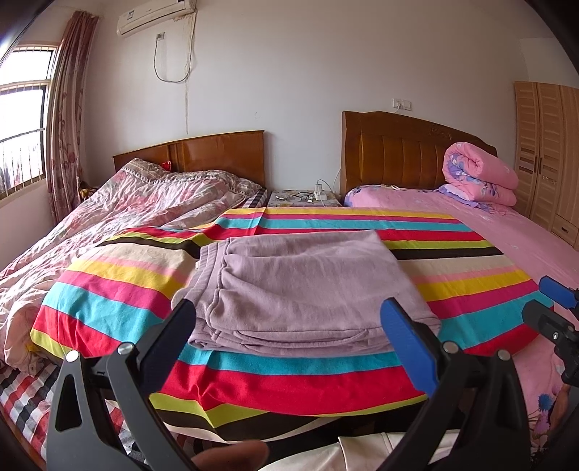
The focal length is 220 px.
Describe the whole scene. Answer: This is a bedroom with wooden headboards against a pale wall and bedding in several colours and patterns. A greyish-purple cloth lies on a brightly striped cover in the middle. There is a curtained window on the left, an air conditioner high on the wall and a wooden wardrobe on the right.
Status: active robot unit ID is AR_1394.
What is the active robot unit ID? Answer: AR_1394
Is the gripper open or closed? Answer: It is open.
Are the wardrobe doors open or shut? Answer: The wardrobe doors are shut.
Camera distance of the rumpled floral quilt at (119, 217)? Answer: 1.12 m.
